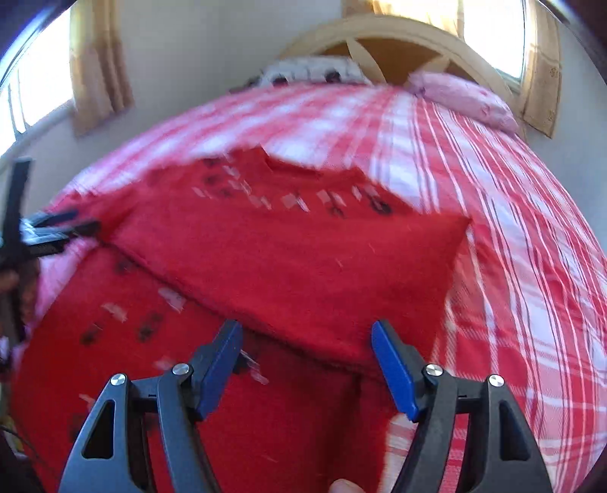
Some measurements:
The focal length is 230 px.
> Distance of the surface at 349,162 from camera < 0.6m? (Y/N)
Y
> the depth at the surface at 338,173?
0.267m from the camera.
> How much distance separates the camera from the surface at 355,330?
0.130m or so.
